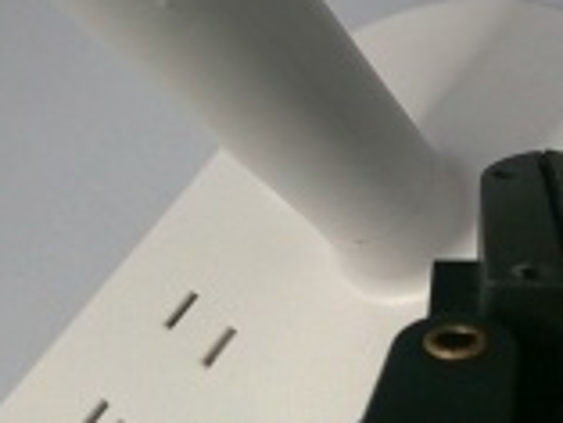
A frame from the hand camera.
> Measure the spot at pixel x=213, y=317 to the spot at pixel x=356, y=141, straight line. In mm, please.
Around 56 mm
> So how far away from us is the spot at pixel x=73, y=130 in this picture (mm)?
Around 246 mm
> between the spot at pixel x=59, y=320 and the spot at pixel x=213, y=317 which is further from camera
The spot at pixel x=59, y=320
